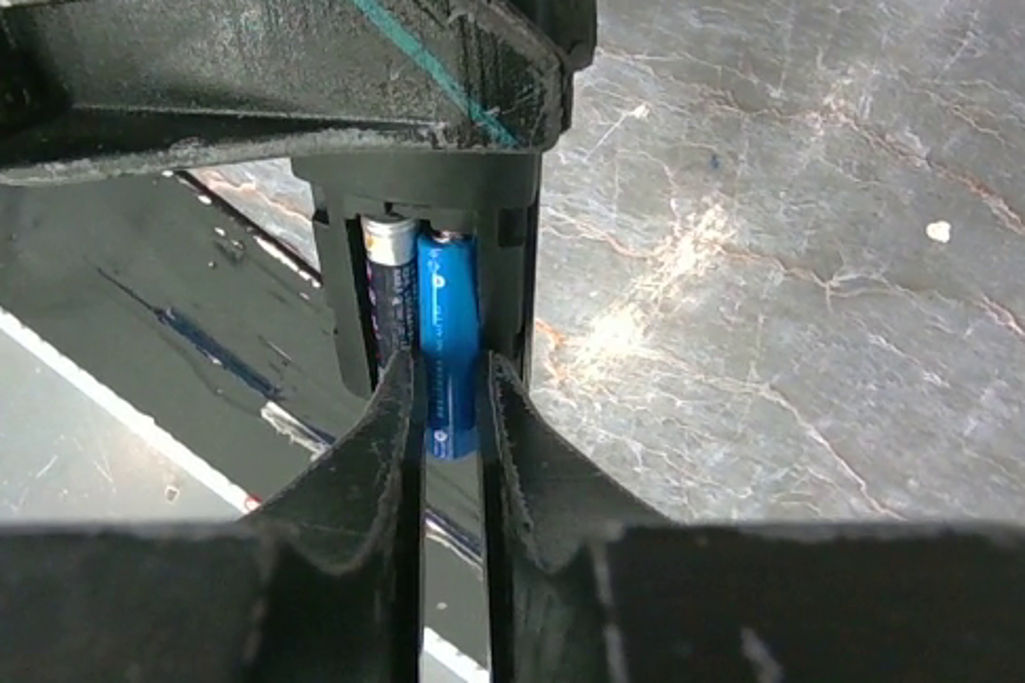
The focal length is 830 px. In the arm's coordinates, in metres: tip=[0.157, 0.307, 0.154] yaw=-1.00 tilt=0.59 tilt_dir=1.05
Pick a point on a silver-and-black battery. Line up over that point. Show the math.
Silver-and-black battery: at (391, 239)
Spot straight below the gripper: (452, 367)
Offset right in the image ≈ -0.005 m
Offset up in the image ≈ 0.028 m
Image right, in the arm's axes = (cos(yaw), sin(yaw)) = (cos(-1.00), sin(-1.00)) = (0.540, -0.841)
Image up, in the arm's axes = (-sin(yaw), cos(yaw)) = (0.841, 0.540)
Move = offset right * image right + offset up * image up = -0.005 * (0.540, -0.841) + 0.028 * (0.841, 0.540) = (0.021, 0.019) m
Goal = tip + move = (0.157, 0.307) + (0.021, 0.019) = (0.178, 0.326) m
Length of the move = sqrt(0.021^2 + 0.019^2) = 0.028 m
Lined up already (within 0.02 m)? 0.028 >= 0.02, so no
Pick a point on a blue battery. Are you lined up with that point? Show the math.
Blue battery: at (448, 256)
Spot straight below the gripper: (452, 367)
Offset right in the image ≈ 0.003 m
Offset up in the image ≈ 0.025 m
Image right, in the arm's axes = (cos(yaw), sin(yaw)) = (cos(-1.00), sin(-1.00)) = (0.540, -0.841)
Image up, in the arm's axes = (-sin(yaw), cos(yaw)) = (0.841, 0.540)
Move = offset right * image right + offset up * image up = 0.003 * (0.540, -0.841) + 0.025 * (0.841, 0.540) = (0.023, 0.011) m
Goal = tip + move = (0.157, 0.307) + (0.023, 0.011) = (0.180, 0.318) m
Length of the move = sqrt(0.023^2 + 0.011^2) = 0.025 m
Lined up (within 0.02 m)? 0.025 >= 0.02, so no
